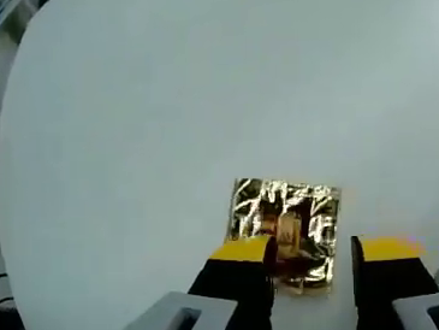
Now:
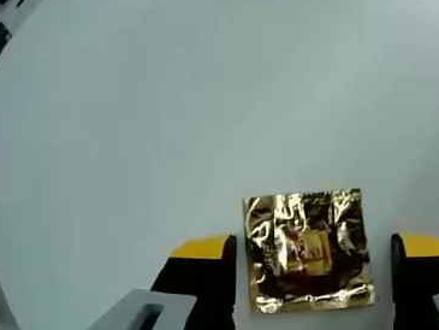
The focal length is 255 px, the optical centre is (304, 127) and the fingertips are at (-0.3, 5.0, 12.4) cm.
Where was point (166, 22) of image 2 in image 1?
[209, 11]
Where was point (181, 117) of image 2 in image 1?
[202, 98]
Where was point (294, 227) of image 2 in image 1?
[274, 211]
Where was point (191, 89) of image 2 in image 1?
[217, 76]
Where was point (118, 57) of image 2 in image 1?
[159, 33]
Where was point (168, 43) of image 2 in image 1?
[207, 31]
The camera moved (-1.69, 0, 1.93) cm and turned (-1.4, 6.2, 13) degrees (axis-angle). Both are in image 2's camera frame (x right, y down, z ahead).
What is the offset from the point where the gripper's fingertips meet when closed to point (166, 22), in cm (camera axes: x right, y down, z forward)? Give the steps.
Match in image 1: (209, 11)
Lens distortion: too large to triangulate
Depth by eye ≈ 19.6 cm
Right of the camera ≈ -12.8 cm
Down from the camera ≈ -9.7 cm
From the fingertips = (right, down, depth) − fingertips = (-12.8, -9.7, 19.6) − (-0.3, 5.0, 12.4) = (-12.5, -14.7, 7.2) cm
Is that point where the fingertips would close? no
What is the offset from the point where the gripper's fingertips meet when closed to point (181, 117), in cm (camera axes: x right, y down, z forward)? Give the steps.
Match in image 1: (202, 98)
Lens distortion: too large to triangulate
Depth by eye ≈ 15.1 cm
Right of the camera ≈ -8.0 cm
Down from the camera ≈ -0.7 cm
From the fingertips = (right, down, depth) − fingertips = (-8.0, -0.7, 15.1) − (-0.3, 5.0, 12.4) = (-7.7, -5.7, 2.7) cm
Is that point where the fingertips would close? no
